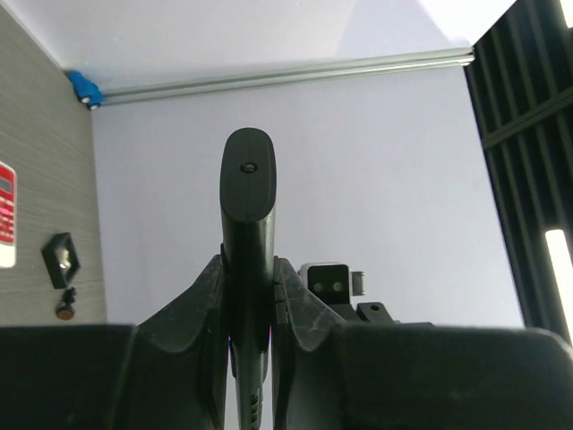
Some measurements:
[request] What is the range offset of the car at pixel <85, 88> behind the remote at pixel <248, 188>?
[A] 69cm
[B] 145cm
[reply] A
